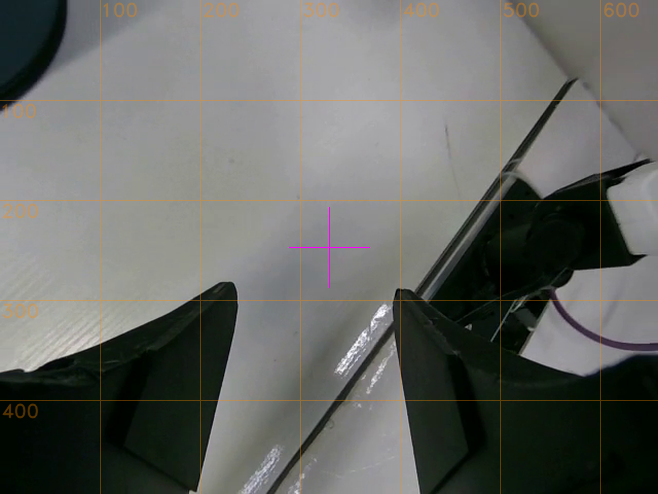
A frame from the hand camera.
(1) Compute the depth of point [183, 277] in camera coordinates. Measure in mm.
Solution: 300
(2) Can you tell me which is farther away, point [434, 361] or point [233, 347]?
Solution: point [233, 347]
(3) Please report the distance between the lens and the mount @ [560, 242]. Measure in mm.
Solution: 298
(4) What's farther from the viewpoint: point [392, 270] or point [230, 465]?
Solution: point [392, 270]
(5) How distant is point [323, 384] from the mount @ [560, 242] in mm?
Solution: 212
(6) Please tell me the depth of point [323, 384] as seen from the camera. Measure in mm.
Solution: 326
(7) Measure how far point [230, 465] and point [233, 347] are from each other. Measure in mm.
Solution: 83
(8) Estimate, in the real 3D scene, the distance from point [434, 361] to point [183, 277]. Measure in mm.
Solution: 245
